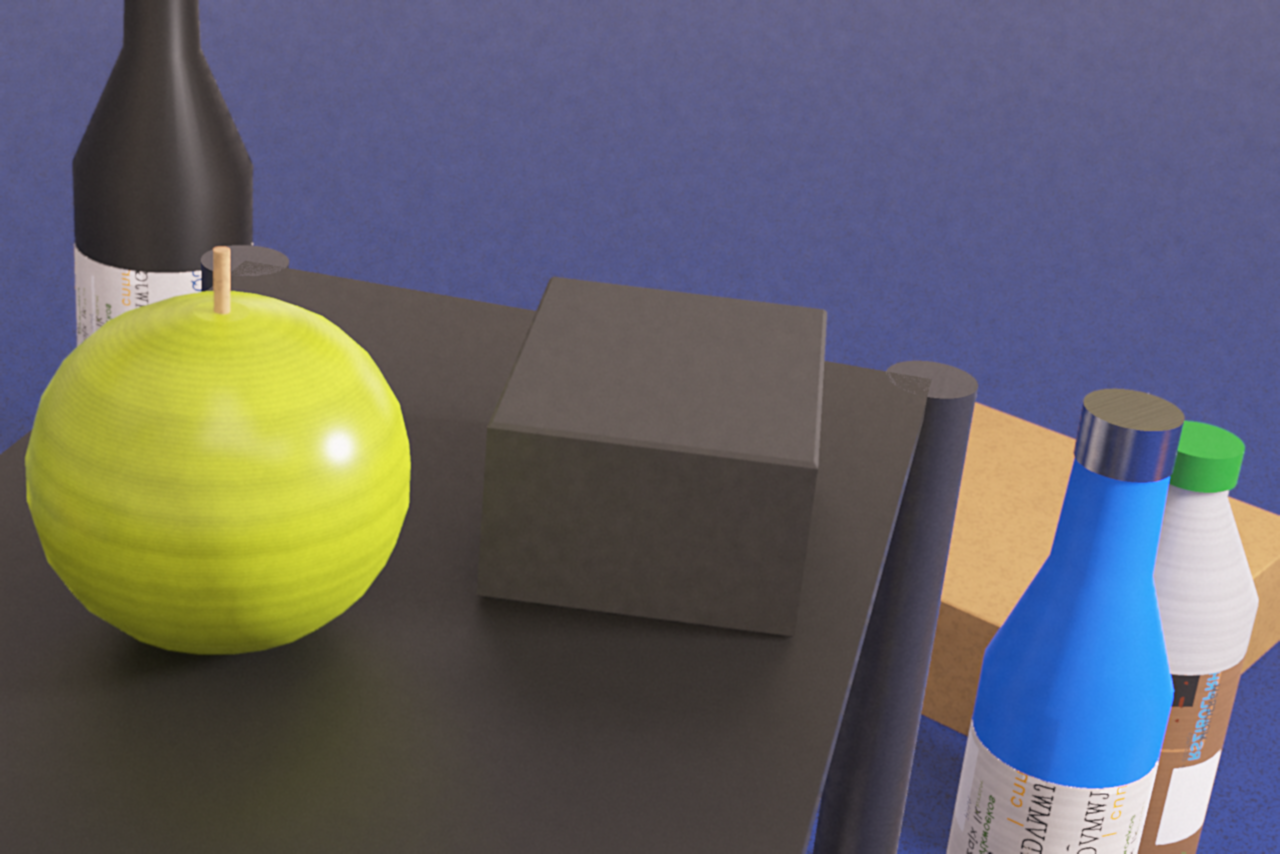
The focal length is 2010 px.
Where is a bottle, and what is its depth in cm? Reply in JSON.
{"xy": [1080, 657], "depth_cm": 61.3}
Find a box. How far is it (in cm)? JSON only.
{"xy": [656, 457], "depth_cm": 33.3}
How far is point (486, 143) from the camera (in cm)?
154.7
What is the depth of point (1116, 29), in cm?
208.9
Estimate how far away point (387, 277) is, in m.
1.276
